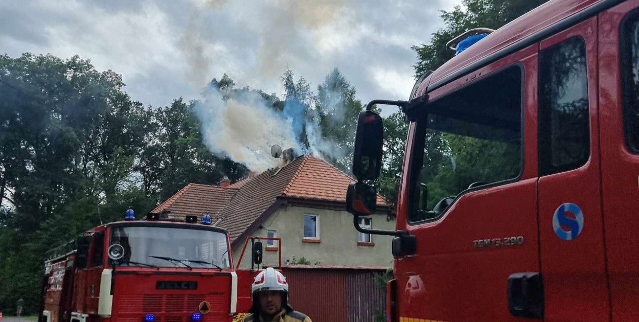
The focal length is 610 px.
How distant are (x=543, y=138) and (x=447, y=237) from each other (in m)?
0.78

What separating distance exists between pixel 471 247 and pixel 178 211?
2706 centimetres

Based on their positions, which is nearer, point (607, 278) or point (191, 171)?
point (607, 278)

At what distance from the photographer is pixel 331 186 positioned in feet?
88.3

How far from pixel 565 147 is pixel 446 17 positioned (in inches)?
865

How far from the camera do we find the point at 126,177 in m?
47.0

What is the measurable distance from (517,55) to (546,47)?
0.20 m

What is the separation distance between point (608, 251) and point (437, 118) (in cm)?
165

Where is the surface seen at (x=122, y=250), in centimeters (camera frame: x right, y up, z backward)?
(-290, -132, -901)

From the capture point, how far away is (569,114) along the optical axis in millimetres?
2699

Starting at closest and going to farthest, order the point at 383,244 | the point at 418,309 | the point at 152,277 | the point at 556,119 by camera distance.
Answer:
the point at 556,119
the point at 418,309
the point at 152,277
the point at 383,244

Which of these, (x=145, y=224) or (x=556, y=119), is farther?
(x=145, y=224)

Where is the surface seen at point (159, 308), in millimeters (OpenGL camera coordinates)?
(-2342, -2163, -8930)

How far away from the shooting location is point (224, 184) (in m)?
36.5

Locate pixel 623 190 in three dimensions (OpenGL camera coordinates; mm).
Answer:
(1142, -112, -2297)

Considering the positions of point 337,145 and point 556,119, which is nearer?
point 556,119

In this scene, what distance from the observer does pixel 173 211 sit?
94.3 feet

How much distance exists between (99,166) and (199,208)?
25.3 metres

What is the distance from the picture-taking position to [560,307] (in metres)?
2.55

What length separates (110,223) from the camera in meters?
9.42

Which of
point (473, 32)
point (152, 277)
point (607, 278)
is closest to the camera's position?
point (607, 278)

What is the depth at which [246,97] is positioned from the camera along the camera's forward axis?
37.0 meters

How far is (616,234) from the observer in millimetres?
2299
